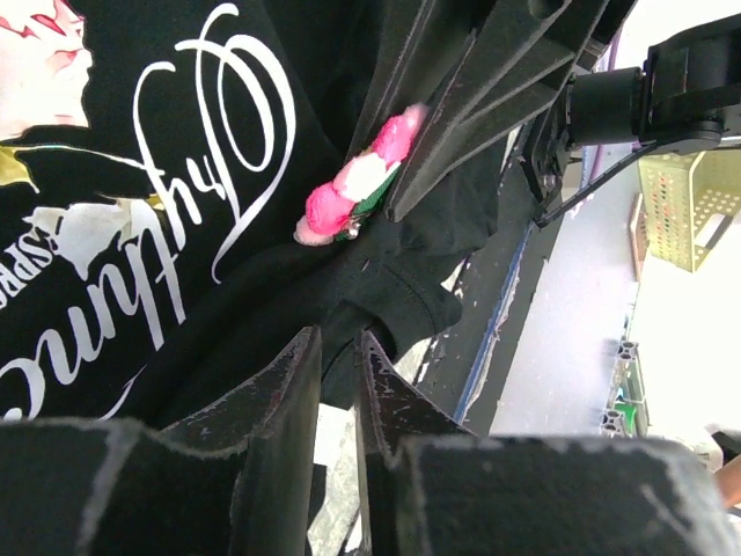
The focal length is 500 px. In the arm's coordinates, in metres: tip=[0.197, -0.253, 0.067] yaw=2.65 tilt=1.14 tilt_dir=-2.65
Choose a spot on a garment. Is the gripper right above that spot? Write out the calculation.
Garment: at (108, 139)
Where the gripper would land: (240, 326)
Error right in the image ≈ -0.045 m
Error up in the image ≈ 0.059 m
Image right, in the arm's axes = (cos(yaw), sin(yaw)) = (cos(2.65), sin(2.65)) = (-0.882, 0.472)
Image up, in the arm's axes = (-sin(yaw), cos(yaw)) = (-0.472, -0.882)
Move = error right × image right + error up × image up = -0.045 × (-0.882, 0.472) + 0.059 × (-0.472, -0.882) = (0.012, -0.073) m
New position = tip + move = (0.197, -0.253) + (0.012, -0.073) = (0.209, -0.326) m
Length of the move = √(0.012² + (-0.073)²) = 0.074 m
Lined up (within 0.02 m)? 0.074 ≥ 0.02, so no
